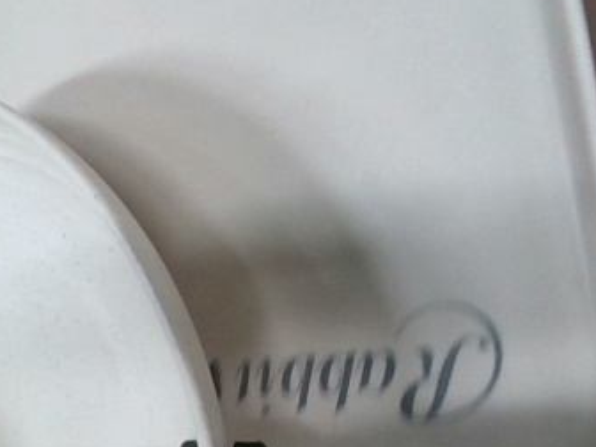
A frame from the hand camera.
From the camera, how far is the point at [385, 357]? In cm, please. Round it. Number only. 17
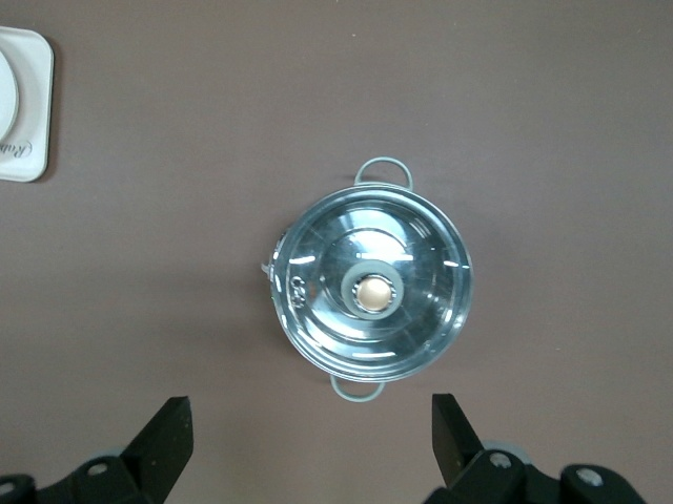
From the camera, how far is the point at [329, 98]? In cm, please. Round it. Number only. 60
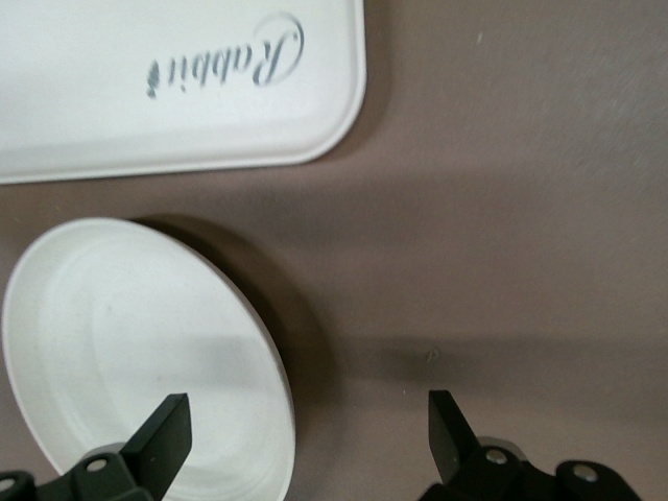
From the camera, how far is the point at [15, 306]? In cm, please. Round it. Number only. 24
